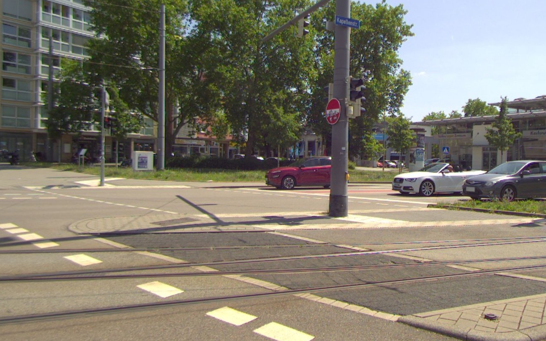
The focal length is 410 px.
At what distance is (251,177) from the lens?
2399cm

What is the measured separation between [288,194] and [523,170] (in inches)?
323

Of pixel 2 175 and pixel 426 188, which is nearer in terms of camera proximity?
pixel 426 188

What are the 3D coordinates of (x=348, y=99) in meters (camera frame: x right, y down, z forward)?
(1.84, -1.65, 9.80)

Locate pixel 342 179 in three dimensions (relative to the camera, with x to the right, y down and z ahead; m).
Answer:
(1.68, 0.22, 9.69)

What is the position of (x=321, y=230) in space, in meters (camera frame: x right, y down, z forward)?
(0.95, 1.10, 7.87)

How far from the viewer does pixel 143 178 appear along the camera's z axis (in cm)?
2224

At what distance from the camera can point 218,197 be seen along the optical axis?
44.4 ft

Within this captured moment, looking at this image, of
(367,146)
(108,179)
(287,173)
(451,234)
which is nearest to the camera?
(451,234)

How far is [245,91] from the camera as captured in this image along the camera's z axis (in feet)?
141

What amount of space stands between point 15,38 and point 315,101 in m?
31.7

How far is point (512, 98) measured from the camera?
187 ft

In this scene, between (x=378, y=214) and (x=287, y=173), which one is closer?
(x=378, y=214)

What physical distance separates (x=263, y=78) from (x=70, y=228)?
29.5 m

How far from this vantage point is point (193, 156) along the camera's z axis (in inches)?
1631

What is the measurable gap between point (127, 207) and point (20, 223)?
94.1 inches

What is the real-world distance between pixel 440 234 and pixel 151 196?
30.2 feet

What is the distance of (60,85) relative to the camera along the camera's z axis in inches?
1667

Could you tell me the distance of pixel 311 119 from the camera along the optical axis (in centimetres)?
3921

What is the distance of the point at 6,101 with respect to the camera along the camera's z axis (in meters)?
46.1

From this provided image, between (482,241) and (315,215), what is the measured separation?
145 inches

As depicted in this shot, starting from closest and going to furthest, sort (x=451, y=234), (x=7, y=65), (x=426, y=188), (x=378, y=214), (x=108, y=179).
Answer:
(x=451, y=234), (x=378, y=214), (x=426, y=188), (x=108, y=179), (x=7, y=65)

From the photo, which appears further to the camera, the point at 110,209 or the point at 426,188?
the point at 426,188
